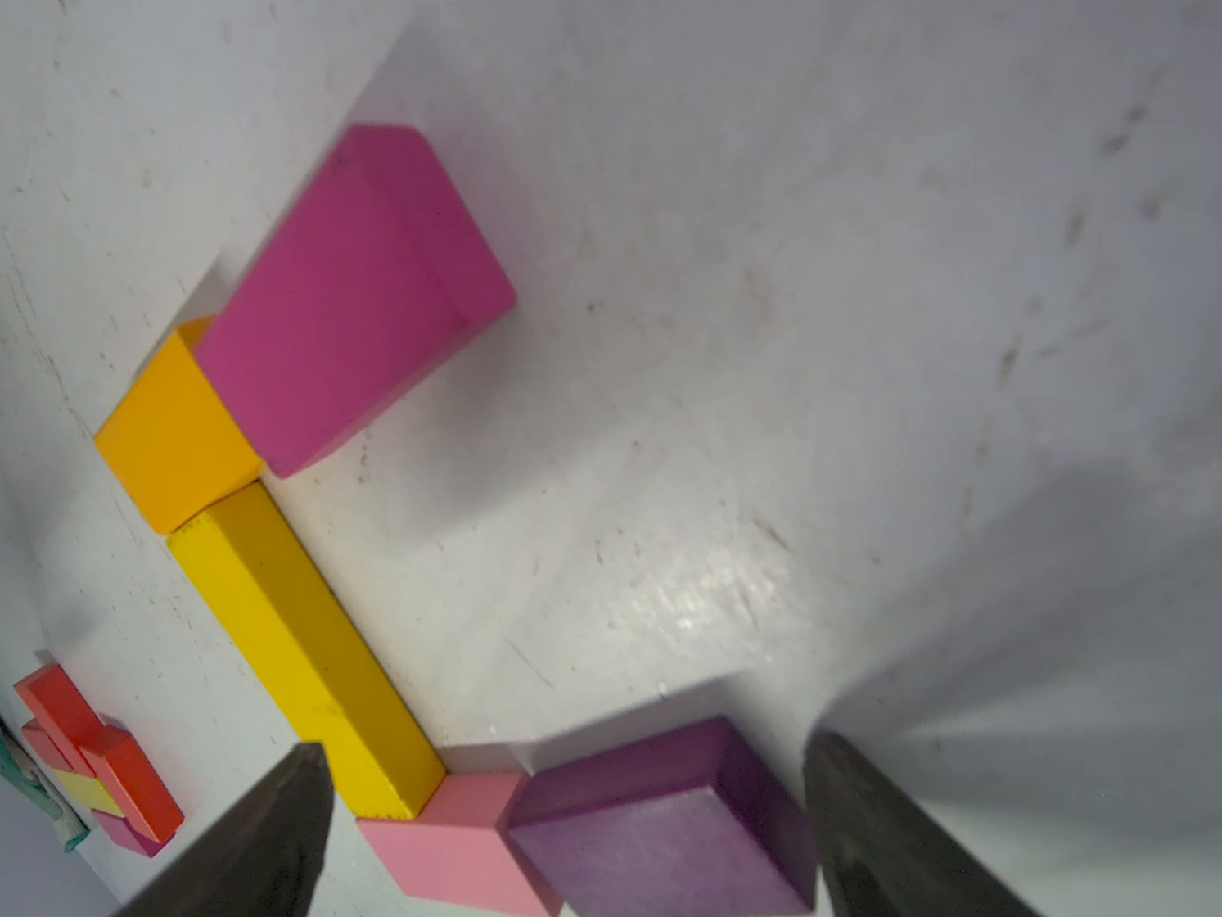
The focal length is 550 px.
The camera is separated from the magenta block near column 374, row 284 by 0.079 m.
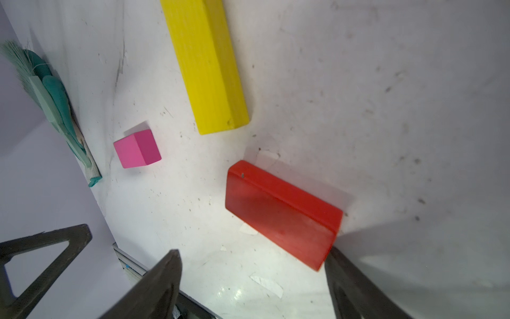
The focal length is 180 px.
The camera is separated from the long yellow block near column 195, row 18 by 0.082 m.
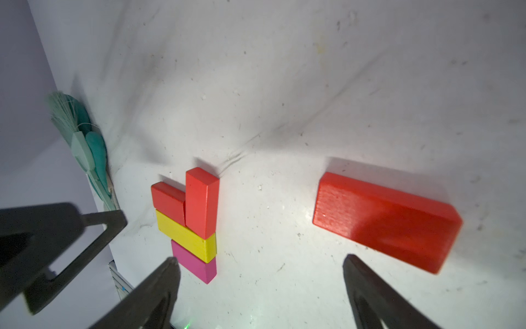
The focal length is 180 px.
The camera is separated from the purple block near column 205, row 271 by 0.198 m.
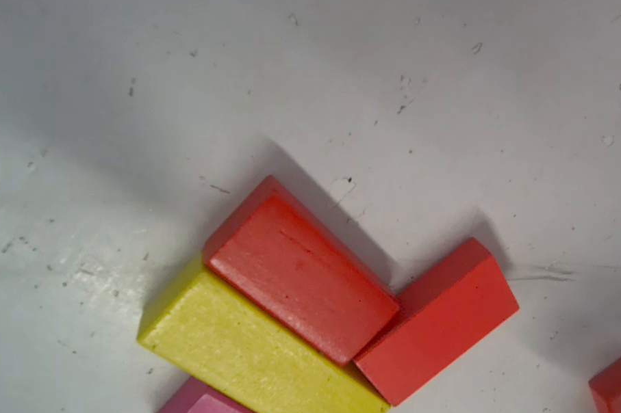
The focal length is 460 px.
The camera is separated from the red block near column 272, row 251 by 0.136 m.
